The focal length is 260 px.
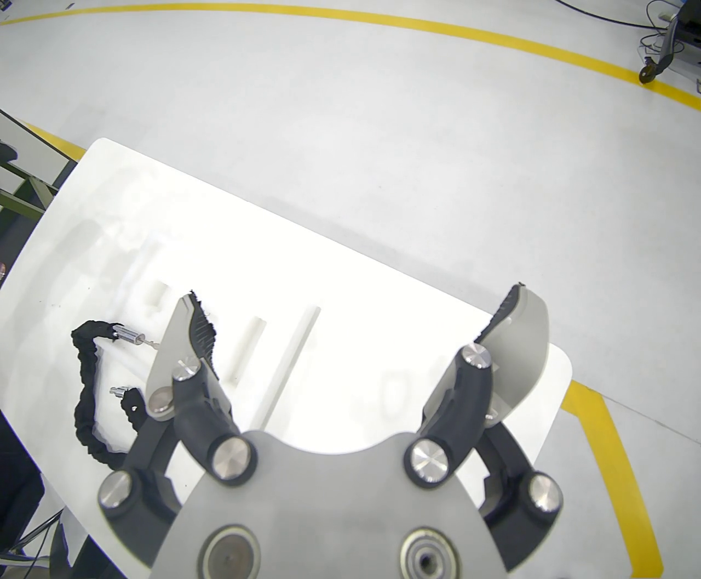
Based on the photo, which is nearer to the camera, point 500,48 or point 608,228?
point 608,228

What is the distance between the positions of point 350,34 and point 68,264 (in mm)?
1695

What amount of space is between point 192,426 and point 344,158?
1.22 m

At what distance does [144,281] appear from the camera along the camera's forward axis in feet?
1.34

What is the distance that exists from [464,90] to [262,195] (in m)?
1.07

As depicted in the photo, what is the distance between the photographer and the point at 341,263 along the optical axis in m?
0.39

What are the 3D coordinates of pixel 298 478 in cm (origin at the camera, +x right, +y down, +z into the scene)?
(-0.8, 4.2, 5.3)

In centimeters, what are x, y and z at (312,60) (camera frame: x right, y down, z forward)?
(-12.5, -116.3, 134.5)

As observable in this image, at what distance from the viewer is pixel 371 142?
1.15 m

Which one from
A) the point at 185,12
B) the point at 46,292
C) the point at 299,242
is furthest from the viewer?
the point at 185,12

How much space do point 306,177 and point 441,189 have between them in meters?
0.58

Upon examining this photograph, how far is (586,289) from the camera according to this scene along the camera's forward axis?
856 mm

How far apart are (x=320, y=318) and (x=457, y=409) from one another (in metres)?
0.32

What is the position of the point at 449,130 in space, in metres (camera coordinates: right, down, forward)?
(0.499, -0.657, 1.119)

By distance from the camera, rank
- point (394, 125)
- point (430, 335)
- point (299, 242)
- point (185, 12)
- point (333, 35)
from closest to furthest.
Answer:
1. point (430, 335)
2. point (299, 242)
3. point (394, 125)
4. point (333, 35)
5. point (185, 12)

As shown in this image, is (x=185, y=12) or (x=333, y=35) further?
(x=185, y=12)

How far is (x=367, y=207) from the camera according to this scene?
1.07 m

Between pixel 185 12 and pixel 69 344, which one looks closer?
pixel 69 344

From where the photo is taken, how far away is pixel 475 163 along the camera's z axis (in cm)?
105.8

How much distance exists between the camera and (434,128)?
3.717ft

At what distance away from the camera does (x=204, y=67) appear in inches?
57.14

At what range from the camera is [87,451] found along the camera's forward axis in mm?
384

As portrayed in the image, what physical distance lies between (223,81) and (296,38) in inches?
19.20
